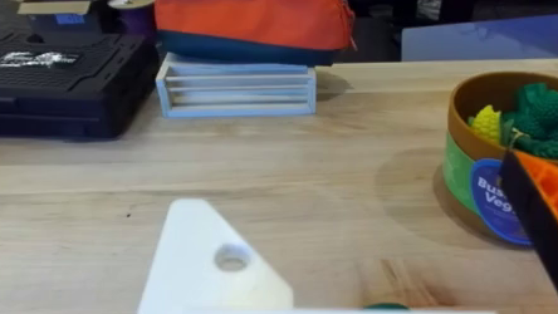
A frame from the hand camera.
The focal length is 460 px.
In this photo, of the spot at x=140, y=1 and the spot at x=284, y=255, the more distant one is the spot at x=140, y=1.
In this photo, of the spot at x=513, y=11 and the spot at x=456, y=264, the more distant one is the spot at x=513, y=11.
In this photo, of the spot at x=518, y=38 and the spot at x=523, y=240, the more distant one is the spot at x=518, y=38.
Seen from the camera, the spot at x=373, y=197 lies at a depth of 43.1 cm.
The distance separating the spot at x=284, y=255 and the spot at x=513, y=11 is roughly 177.6 cm.
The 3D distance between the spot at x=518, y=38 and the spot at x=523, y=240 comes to 142.3 cm.
